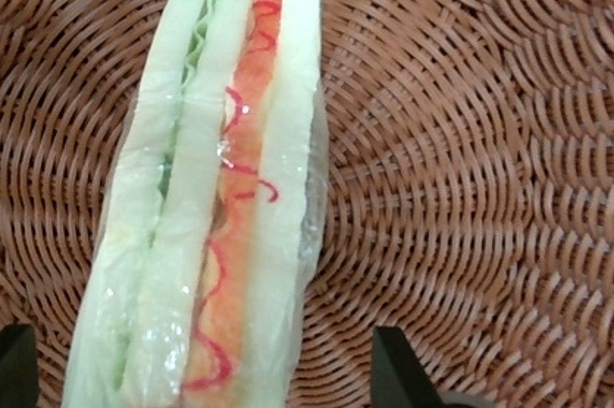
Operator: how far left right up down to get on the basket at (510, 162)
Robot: right 11.2cm / up 3.9cm
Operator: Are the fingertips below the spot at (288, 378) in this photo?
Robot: no
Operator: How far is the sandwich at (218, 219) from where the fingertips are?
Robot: ~4.5cm
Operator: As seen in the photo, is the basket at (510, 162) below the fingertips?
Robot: no
